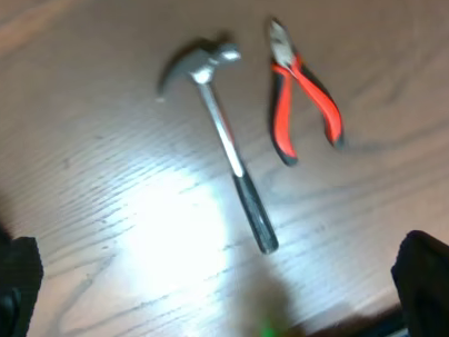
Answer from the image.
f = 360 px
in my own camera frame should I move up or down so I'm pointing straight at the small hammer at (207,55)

up

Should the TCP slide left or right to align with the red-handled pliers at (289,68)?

right

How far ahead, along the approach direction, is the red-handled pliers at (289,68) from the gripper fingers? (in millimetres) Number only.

189

